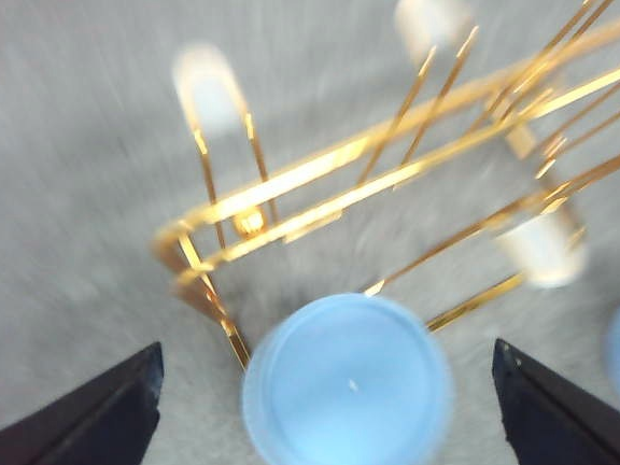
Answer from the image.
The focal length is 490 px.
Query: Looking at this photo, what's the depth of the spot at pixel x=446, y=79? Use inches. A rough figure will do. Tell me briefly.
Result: Maybe 14 in.
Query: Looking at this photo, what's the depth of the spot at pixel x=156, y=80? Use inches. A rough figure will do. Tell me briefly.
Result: Maybe 13 in.
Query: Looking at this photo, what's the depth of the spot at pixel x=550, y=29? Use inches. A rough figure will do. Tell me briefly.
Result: Maybe 15 in.
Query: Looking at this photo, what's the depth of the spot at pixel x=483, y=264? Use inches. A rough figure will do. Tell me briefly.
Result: Maybe 12 in.
